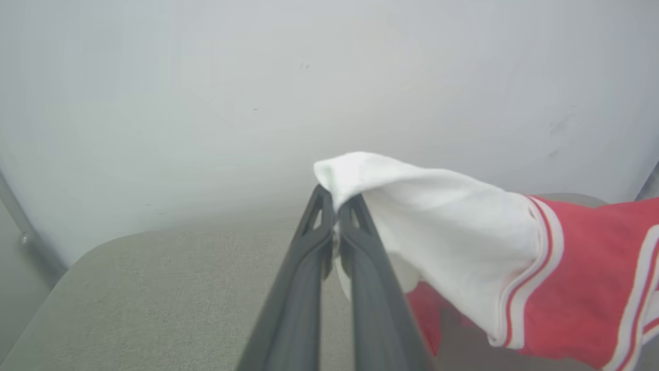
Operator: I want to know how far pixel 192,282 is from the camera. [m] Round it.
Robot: 0.43 m from the camera.
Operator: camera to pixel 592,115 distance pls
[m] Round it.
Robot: 0.76 m or so.
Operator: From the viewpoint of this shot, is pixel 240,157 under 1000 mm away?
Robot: yep
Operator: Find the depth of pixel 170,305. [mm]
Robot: Close to 399 mm.
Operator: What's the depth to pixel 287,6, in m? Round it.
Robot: That's 0.53 m.
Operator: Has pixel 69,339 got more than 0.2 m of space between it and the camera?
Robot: yep
